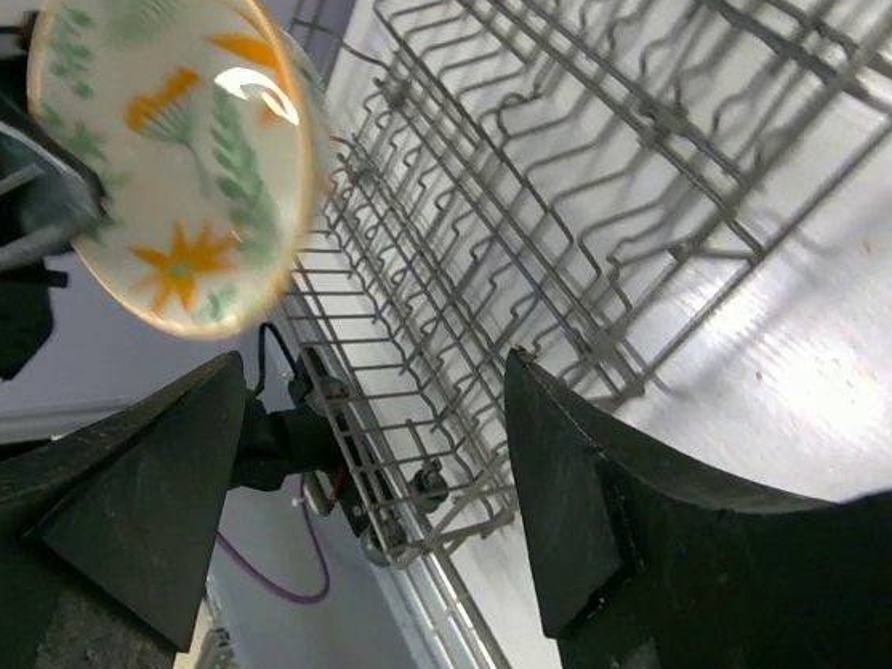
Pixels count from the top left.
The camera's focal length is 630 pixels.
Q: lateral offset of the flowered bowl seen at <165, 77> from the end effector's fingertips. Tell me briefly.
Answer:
Maybe 0.074m to the left.
